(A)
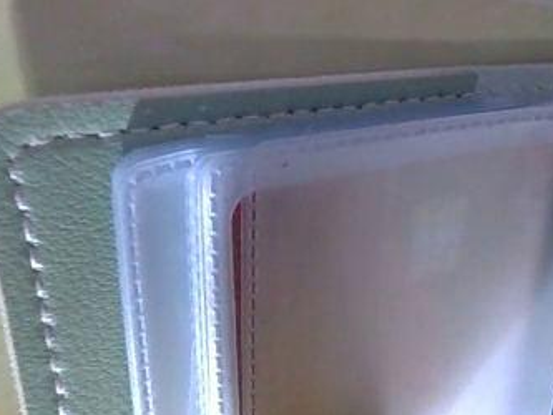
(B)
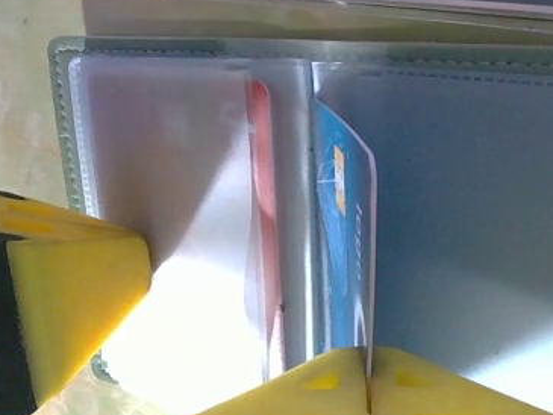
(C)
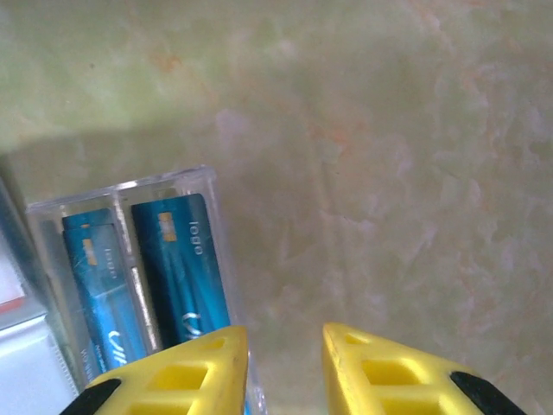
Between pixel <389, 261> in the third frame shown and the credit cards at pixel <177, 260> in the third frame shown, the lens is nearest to the credit cards at pixel <177, 260> in the third frame shown.
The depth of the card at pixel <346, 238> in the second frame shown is 4.6 inches.
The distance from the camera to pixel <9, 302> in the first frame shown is 2.9 inches.
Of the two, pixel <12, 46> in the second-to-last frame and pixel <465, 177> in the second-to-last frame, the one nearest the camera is pixel <465, 177> in the second-to-last frame.
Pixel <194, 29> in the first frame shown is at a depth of 2.8 inches.
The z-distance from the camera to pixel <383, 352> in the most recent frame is 2.8 inches.
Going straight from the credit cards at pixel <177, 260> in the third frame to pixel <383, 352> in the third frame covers 3.0 inches.
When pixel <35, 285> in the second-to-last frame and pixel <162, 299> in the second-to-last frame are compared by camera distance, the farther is pixel <162, 299> in the second-to-last frame.
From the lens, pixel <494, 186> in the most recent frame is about 7.1 inches away.
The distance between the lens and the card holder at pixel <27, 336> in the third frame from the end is 2.9 inches.
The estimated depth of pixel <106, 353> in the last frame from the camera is 5.5 inches.
